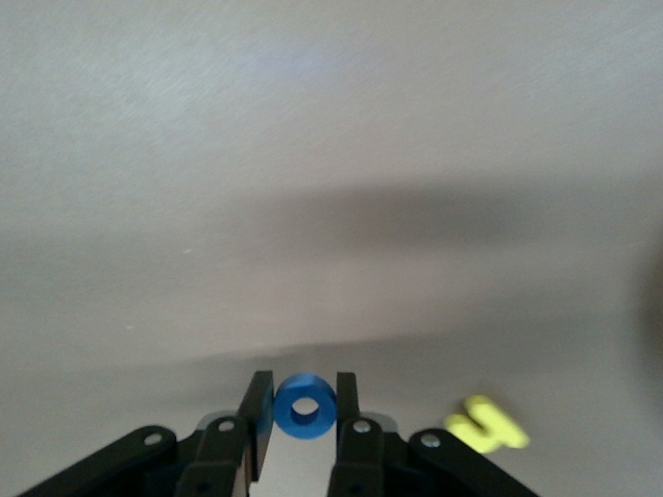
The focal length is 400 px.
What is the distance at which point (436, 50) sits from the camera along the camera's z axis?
16.0cm

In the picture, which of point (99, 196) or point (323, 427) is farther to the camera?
point (99, 196)

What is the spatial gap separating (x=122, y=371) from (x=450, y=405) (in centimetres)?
16.1

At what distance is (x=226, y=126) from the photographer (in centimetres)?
16.7

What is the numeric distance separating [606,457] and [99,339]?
0.261 meters

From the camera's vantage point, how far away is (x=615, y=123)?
167 millimetres

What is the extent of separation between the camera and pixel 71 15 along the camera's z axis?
156mm

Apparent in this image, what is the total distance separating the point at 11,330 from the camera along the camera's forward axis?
187 millimetres

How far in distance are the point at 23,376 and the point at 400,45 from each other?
0.750 ft

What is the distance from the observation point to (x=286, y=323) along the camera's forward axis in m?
0.188

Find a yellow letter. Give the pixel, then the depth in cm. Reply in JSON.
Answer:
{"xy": [486, 424], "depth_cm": 19.4}

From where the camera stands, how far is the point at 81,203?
174 mm

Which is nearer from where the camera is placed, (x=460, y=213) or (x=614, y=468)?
(x=460, y=213)

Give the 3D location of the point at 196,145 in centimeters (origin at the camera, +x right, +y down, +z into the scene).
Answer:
(-5.6, -4.3, 16.8)

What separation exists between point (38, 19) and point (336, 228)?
5.62 inches

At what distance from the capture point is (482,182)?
17.3 centimetres

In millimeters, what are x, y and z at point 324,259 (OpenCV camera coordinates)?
(-3, 5, 181)

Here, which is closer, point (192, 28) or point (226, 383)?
point (192, 28)
